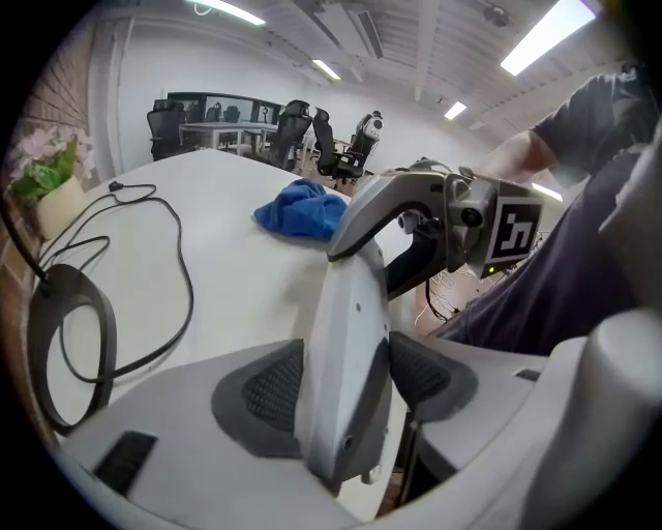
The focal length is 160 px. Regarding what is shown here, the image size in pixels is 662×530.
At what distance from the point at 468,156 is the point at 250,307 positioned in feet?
18.182

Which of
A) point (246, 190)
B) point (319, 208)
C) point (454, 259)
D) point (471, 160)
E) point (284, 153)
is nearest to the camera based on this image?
point (454, 259)

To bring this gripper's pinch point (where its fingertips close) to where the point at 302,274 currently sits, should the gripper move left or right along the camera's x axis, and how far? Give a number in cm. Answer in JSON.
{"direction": "left", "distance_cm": 5.3}

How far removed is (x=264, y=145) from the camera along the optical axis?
264.3 centimetres

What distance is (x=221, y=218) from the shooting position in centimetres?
18.6

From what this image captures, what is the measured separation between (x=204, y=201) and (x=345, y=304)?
0.283 meters

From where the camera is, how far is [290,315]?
0.429 ft

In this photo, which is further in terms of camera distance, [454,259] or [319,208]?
[319,208]

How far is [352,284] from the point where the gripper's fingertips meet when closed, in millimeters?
35

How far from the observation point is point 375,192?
10.7cm

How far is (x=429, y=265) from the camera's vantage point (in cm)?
13.8

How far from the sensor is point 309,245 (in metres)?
0.205

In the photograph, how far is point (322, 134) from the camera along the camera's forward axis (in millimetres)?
1627

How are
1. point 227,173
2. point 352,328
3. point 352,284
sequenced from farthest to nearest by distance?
point 227,173 > point 352,284 > point 352,328

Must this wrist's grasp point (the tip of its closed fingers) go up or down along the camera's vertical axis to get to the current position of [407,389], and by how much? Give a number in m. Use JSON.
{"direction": "down", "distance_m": 0.018}

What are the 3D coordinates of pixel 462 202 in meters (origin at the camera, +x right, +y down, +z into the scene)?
(0.092, -0.044, 0.099)

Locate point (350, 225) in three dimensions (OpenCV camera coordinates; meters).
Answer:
(0.005, -0.025, 0.115)

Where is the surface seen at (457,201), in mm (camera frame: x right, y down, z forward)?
(90, -46, 103)

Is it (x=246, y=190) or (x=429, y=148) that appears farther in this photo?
(x=429, y=148)

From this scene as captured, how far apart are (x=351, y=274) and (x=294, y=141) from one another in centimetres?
201.1

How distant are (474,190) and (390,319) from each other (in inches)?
5.68

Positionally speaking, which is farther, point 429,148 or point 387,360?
point 429,148

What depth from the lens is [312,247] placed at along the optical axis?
0.672ft

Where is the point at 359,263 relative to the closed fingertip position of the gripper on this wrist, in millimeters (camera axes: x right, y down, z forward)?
(5, -50, 16)

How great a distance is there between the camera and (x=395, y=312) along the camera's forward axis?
0.550ft

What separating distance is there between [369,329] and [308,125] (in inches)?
84.53

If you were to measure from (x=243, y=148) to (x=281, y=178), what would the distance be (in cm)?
338.7
